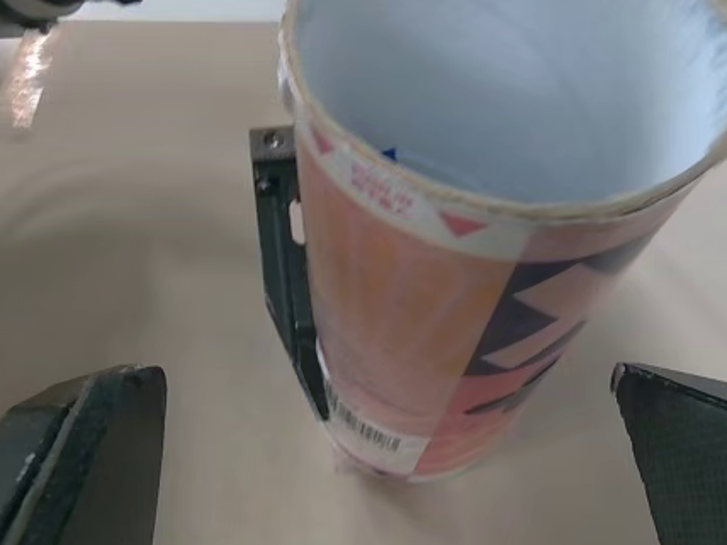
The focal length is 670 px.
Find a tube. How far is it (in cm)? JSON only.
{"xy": [493, 219], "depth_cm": 9.3}
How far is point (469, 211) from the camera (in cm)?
9.3
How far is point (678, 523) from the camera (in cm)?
8.5
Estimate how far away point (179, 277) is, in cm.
28.0
